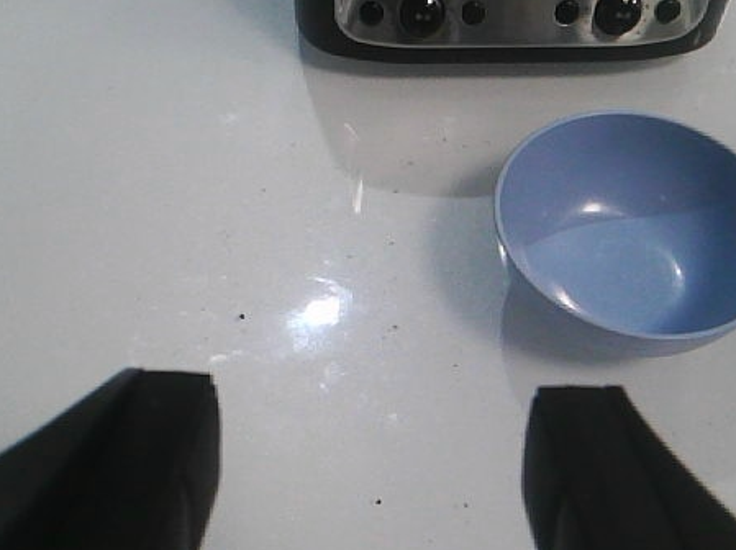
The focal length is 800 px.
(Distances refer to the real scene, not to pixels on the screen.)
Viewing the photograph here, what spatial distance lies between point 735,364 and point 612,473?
33.9cm

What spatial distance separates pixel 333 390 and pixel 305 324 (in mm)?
39

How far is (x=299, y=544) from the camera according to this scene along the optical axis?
1.144 ft

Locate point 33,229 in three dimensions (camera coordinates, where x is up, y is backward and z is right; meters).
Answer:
(0.025, -0.444, -0.182)

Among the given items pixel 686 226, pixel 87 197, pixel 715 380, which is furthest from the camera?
pixel 87 197

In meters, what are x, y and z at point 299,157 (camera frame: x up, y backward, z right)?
(0.069, -0.471, -0.040)

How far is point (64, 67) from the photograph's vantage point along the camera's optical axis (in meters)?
0.517

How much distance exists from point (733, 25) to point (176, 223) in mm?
388

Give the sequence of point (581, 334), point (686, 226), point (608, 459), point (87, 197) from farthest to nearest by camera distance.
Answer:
1. point (87, 197)
2. point (686, 226)
3. point (581, 334)
4. point (608, 459)

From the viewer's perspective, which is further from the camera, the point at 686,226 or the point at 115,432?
the point at 686,226

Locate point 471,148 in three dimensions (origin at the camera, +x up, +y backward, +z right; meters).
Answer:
(0.076, -0.475, 0.061)

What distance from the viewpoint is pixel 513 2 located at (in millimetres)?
468

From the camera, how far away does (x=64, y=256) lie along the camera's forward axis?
0.434 m

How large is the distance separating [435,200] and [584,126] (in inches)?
3.58

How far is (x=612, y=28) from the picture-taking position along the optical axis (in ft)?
1.555

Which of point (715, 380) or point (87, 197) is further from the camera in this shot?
point (87, 197)

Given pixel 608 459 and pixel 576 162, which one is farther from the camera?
pixel 576 162

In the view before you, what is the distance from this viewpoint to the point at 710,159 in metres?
0.404

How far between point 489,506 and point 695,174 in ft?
0.659

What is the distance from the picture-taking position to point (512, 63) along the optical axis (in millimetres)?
514

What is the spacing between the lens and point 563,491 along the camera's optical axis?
9.2cm

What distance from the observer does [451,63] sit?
0.498m

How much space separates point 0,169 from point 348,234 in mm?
207
